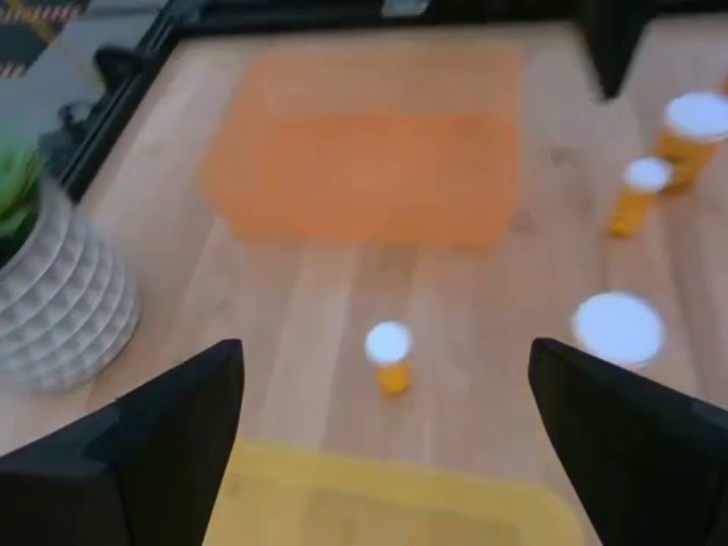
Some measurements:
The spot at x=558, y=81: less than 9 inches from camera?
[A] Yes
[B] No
B

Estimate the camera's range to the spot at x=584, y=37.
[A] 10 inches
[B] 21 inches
A

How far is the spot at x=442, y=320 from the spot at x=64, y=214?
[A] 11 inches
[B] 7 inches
A

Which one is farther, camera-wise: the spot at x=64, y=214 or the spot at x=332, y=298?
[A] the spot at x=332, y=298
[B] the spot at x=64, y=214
A

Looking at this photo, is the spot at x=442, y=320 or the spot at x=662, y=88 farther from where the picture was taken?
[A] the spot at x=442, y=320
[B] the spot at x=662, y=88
B

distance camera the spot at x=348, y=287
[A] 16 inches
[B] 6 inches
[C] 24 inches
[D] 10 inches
A

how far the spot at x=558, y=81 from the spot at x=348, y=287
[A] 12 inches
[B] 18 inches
A

